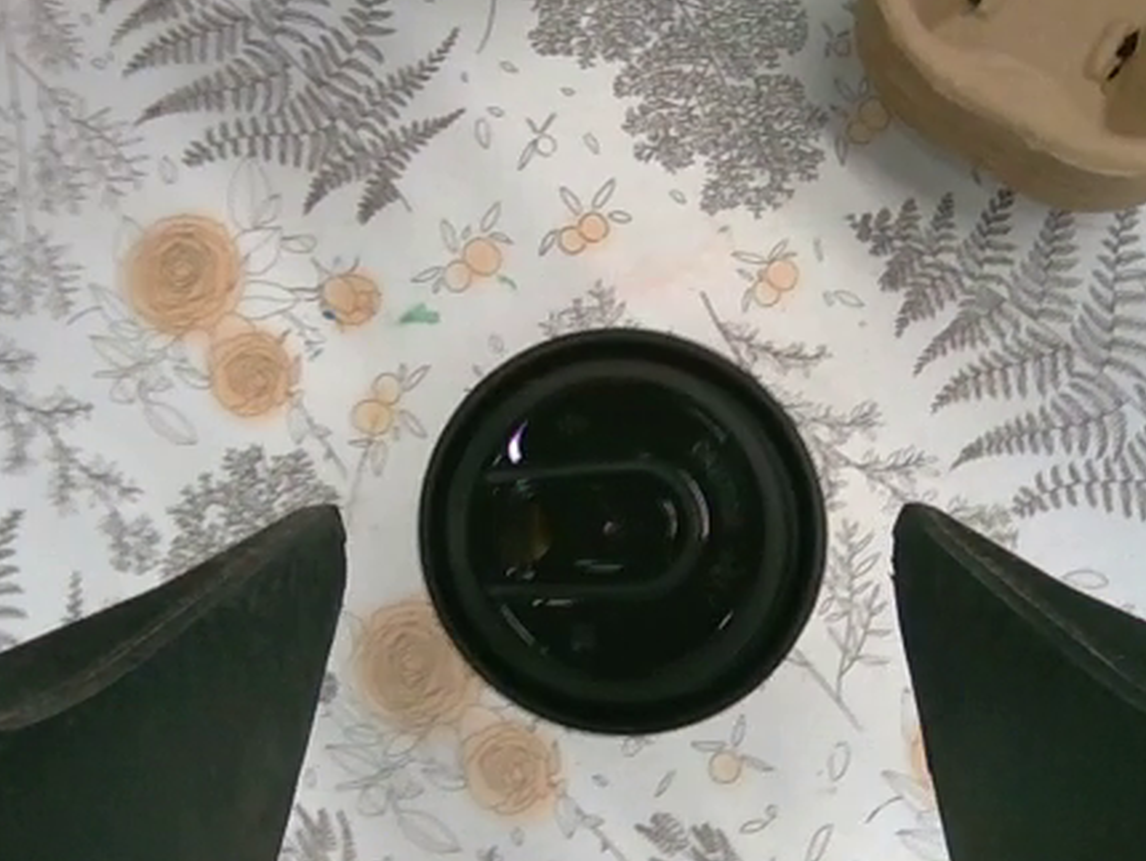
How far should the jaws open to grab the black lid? about 86 mm
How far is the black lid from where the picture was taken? about 218 mm
